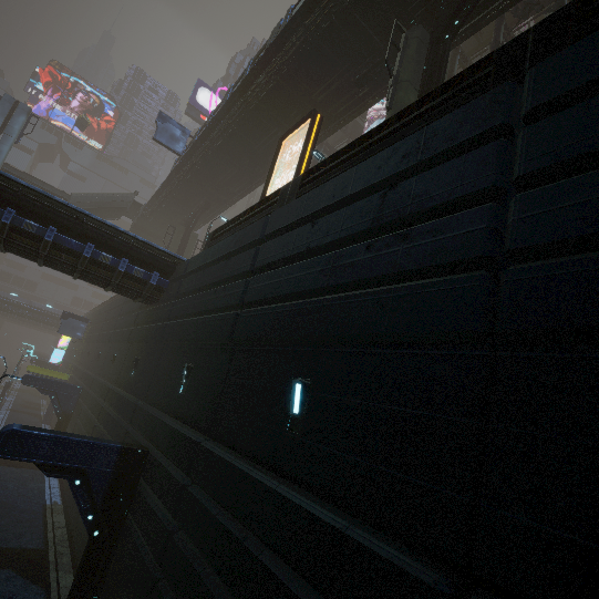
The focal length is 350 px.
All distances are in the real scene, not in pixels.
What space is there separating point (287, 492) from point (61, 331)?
118 ft

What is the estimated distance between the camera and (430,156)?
5597 mm

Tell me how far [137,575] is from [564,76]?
37.7ft

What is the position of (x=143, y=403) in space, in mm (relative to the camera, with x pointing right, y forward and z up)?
(-5820, 12688, -3890)

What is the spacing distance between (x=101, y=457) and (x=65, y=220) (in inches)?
352

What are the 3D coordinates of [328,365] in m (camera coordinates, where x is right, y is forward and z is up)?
(0.46, 5.78, -1.10)

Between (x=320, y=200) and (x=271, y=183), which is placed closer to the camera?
(x=320, y=200)

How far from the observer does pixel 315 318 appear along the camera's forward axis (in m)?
6.21

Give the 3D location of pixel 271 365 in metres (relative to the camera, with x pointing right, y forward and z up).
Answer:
(-0.57, 7.06, -1.35)

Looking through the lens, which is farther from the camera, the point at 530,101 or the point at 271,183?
the point at 271,183

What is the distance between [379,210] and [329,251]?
1345 millimetres

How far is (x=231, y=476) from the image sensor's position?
20.5 feet

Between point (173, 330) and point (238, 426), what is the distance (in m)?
6.40

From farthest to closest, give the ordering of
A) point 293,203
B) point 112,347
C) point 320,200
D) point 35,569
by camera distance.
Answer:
point 112,347 → point 35,569 → point 293,203 → point 320,200

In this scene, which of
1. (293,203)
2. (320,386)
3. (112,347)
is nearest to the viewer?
(320,386)

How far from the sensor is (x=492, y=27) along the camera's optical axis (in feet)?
78.6

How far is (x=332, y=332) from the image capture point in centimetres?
570

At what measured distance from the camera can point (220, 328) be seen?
30.2ft

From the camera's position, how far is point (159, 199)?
35.0 meters

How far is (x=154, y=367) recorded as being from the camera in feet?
43.5

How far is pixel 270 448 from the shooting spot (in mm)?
6064

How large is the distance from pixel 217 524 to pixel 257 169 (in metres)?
24.7
